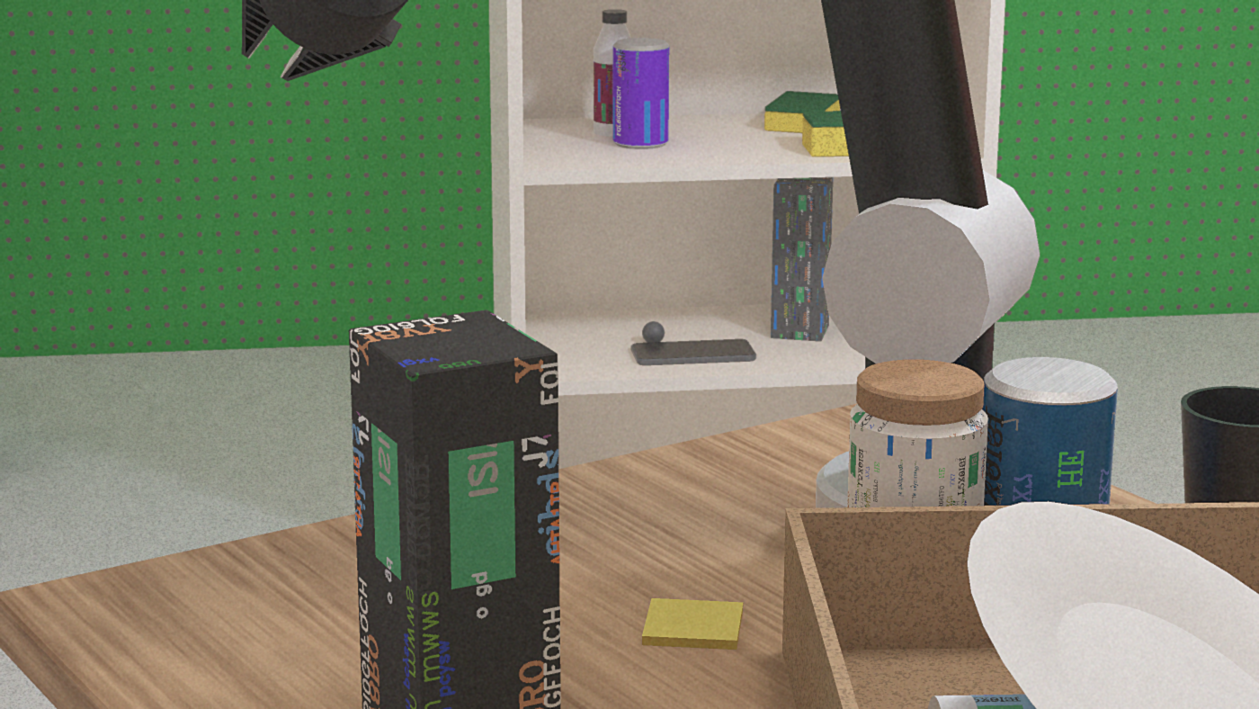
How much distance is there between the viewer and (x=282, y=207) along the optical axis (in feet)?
12.03

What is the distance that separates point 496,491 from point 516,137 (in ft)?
5.45

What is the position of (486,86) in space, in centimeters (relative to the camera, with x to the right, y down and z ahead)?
(-22.4, -42.0, 365.2)

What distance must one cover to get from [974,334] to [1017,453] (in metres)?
0.07

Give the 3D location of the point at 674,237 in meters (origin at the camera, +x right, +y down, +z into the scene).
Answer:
(0.057, -0.149, 2.976)

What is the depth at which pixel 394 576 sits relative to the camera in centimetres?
100.3

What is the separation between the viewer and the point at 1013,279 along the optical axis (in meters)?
1.22

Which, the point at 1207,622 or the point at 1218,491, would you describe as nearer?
the point at 1207,622

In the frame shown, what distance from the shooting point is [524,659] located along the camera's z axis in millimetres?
1013

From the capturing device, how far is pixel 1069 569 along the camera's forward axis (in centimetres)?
98.0

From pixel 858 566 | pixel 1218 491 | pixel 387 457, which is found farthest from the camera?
pixel 1218 491

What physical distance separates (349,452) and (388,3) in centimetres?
206.2

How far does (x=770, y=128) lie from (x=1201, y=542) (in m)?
1.75

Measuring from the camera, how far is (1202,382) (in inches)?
140.62

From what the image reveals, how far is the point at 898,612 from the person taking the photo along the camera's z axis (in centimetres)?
113.2

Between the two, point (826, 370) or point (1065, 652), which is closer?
point (1065, 652)

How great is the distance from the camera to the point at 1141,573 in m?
1.01

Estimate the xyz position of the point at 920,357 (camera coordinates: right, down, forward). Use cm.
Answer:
(15.1, 0.2, 120.6)

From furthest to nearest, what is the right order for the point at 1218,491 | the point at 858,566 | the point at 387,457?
the point at 1218,491, the point at 858,566, the point at 387,457

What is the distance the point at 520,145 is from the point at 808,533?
5.081ft

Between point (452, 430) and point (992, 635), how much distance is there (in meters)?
0.24

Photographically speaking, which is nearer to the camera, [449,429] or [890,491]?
[449,429]

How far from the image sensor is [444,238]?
3716 mm
